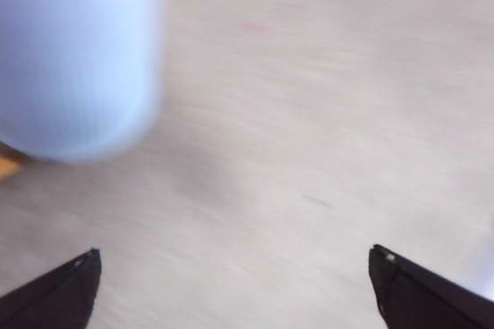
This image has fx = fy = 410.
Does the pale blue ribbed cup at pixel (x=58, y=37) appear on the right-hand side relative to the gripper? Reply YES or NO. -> NO
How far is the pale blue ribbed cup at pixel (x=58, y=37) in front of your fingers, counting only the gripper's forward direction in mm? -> 9
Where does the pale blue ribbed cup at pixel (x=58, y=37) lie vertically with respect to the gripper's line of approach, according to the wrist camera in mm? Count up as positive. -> +68
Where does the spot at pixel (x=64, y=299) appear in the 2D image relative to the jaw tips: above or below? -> below
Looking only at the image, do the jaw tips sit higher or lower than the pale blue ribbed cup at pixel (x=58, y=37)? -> lower
